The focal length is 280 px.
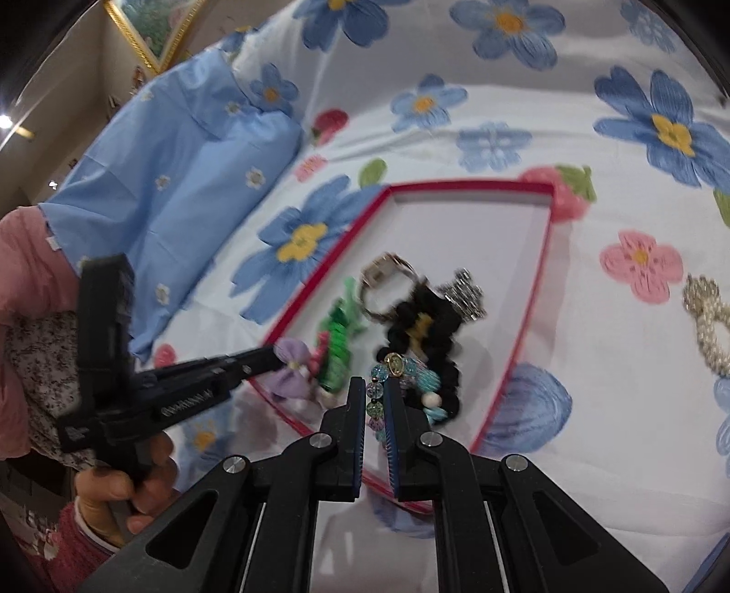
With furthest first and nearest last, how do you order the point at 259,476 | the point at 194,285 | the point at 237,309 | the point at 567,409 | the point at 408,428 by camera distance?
the point at 194,285 > the point at 237,309 > the point at 567,409 > the point at 408,428 > the point at 259,476

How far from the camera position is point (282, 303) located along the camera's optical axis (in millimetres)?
326

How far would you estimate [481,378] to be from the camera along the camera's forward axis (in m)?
0.170

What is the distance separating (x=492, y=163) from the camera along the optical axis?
0.308 m

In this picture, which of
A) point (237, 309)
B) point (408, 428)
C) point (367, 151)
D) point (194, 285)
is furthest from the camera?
point (194, 285)

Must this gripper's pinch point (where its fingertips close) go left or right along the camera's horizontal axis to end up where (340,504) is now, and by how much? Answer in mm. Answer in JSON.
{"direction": "left", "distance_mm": 20}

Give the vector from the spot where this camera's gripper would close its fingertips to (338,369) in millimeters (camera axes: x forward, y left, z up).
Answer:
(83, 26, -7)

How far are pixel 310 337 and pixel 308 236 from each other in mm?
187

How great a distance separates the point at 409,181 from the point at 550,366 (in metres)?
0.301

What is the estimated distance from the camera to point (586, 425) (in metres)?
0.114

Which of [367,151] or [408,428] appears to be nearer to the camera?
[408,428]

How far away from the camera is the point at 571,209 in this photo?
207 millimetres

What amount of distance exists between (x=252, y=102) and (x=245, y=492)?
85.6 centimetres

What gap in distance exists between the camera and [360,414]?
0.308ft

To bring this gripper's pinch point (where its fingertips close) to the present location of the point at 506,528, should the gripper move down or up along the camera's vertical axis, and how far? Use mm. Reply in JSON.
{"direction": "down", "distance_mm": 17}

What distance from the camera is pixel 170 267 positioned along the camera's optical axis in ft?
1.498

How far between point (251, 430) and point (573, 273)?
293 millimetres

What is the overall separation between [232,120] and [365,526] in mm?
872

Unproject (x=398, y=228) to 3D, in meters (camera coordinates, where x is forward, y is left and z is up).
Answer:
(0.311, -0.031, 0.096)

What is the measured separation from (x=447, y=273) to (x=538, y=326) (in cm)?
9.5

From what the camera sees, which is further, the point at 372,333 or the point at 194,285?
the point at 194,285

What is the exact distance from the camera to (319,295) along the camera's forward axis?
29.3 centimetres

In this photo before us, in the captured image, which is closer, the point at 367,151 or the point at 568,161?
the point at 568,161

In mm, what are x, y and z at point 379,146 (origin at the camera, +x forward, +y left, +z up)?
(424, -15, 288)

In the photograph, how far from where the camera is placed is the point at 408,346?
18.4cm

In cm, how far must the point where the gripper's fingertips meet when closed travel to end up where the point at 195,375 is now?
10.4

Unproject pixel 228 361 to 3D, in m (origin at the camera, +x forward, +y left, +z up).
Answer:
(0.176, 0.099, -0.034)
